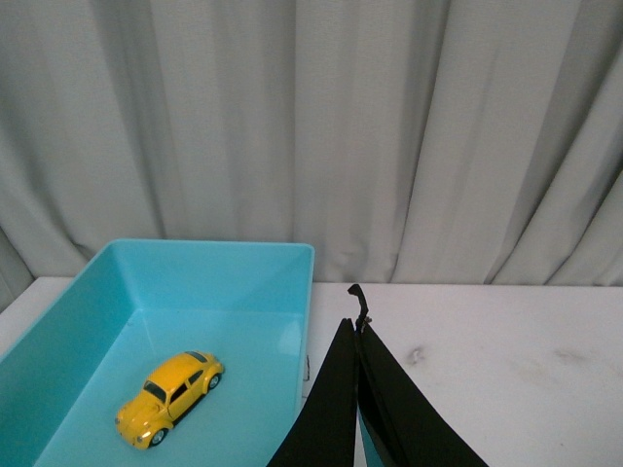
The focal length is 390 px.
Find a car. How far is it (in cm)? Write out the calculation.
Location: (191, 374)
Edges: (148, 377), (185, 414)
Span in pixels = sqrt((185 - 148)**2 + (414 - 377)**2) = 52 px
True span ~ 4.9 cm
Depth = focal length * true span / span in pixels = 390 * 4.9 / 52 = 36.8 cm
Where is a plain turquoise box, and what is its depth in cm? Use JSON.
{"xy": [150, 301], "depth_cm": 48.9}
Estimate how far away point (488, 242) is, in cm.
48.8
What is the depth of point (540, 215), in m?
0.46
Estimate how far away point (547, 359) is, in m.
0.44
